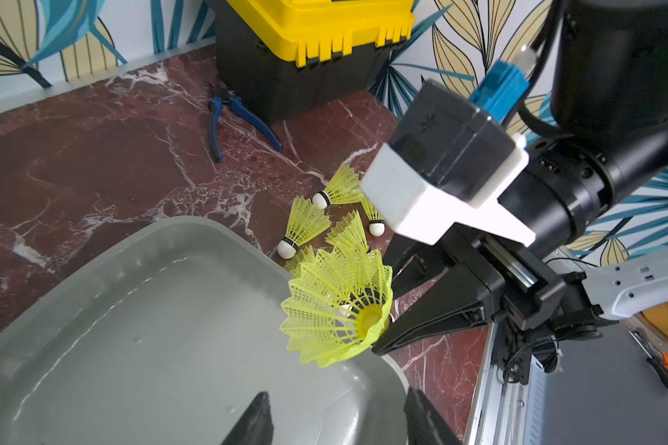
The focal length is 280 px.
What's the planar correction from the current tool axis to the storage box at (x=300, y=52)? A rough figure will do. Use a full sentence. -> The alignment correction needed for the storage box at (x=300, y=52) in the end effector's frame is 2 inches left and 5 inches up.
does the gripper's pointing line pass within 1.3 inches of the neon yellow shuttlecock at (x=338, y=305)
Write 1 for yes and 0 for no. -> 1
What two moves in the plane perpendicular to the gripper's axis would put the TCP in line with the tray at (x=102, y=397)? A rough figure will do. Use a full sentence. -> To center the tray at (x=102, y=397) on the tool axis, the gripper moves 9 inches left and 6 inches down.
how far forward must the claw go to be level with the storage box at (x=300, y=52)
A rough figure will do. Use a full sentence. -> The remaining forward travel before the fingers are even with the storage box at (x=300, y=52) is 15 inches.
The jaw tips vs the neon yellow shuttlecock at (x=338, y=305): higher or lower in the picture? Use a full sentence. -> In the picture, the jaw tips appear lower than the neon yellow shuttlecock at (x=338, y=305).
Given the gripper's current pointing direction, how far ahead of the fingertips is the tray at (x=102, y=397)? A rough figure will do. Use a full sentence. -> The along-axis distance from the fingertips to the tray at (x=102, y=397) works out to 4 inches.
